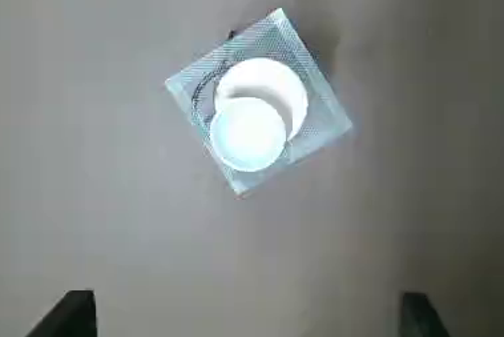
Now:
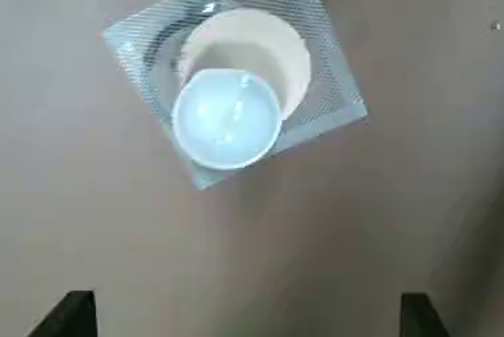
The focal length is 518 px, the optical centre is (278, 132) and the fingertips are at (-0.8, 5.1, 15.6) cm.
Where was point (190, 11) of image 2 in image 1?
[220, 63]
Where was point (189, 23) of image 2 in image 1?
[220, 71]
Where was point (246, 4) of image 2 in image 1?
[257, 55]
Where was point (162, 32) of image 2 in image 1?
[204, 79]
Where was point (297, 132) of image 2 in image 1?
[302, 146]
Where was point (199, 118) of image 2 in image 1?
[228, 133]
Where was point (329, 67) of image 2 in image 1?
[319, 95]
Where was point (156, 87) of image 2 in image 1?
[200, 118]
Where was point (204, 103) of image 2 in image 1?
[231, 122]
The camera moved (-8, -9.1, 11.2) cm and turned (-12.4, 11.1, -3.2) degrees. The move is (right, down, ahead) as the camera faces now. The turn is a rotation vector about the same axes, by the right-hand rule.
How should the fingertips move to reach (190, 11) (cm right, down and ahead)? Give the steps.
Same point in image 1: (220, 63)
Lens distortion: small
Corrected for the turn = (220, 63) rotated by (12.4, -11.1, 3.2) degrees = (116, -69)
Parallax in y = -69 − 11 = -80 px
Pixels from centre = -69 − 132 = -201 px
Depth = (focal length × move down − pixels from centre × move ahead) ÷ parallax = (518 × (-9.1) − (-201) × 11.2) ÷ (-80) = (-4713.8 − (-2251.2)) ÷ (-80) = -2462.6 ÷ (-80) = 30.8 cm
Right of the camera = (x − centre x) × depth ÷ focal length = (190 − 278) × 30.8 ÷ 518 = -5.2 cm
Down from the camera = (y − centre y) × depth ÷ focal length = (11 − 132) × 30.8 ÷ 518 = -7.2 cm
From the fingertips = (right, down, depth) − fingertips = (-5.2, -7.2, 30.8) − (-0.8, 5.1, 15.6) = (-4.4, -12.3, 15.2) cm
Between the fingers? no
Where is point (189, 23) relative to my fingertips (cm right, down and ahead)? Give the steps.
Same point in image 1: (220, 71)
Lens distortion: small
Corrected for the turn = (220, 71) rotated by (12.4, -11.1, 3.2) degrees = (116, -60)
Parallax in y = -60 − 23 = -83 px
Pixels from centre = -60 − 132 = -192 px
Depth = (focal length × move down − pixels from centre × move ahead) ÷ parallax = (518 × (-9.1) − (-192) × 11.2) ÷ (-83) = (-4713.8 − (-2150.4)) ÷ (-83) = -2563.4 ÷ (-83) = 30.9 cm
Right of the camera = (x − centre x) × depth ÷ focal length = (189 − 278) × 30.9 ÷ 518 = -5.3 cm
Down from the camera = (y − centre y) × depth ÷ focal length = (23 − 132) × 30.9 ÷ 518 = -6.5 cm
From the fingertips = (right, down, depth) − fingertips = (-5.3, -6.5, 30.9) − (-0.8, 5.1, 15.6) = (-4.5, -11.6, 15.3) cm
Between the fingers? no
